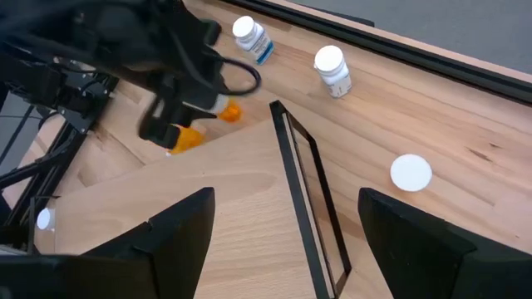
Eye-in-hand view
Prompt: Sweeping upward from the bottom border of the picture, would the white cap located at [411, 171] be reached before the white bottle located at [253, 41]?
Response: yes

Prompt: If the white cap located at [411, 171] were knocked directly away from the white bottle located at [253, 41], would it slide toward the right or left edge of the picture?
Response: right

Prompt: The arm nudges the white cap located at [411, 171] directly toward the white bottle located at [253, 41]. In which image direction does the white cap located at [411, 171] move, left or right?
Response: left

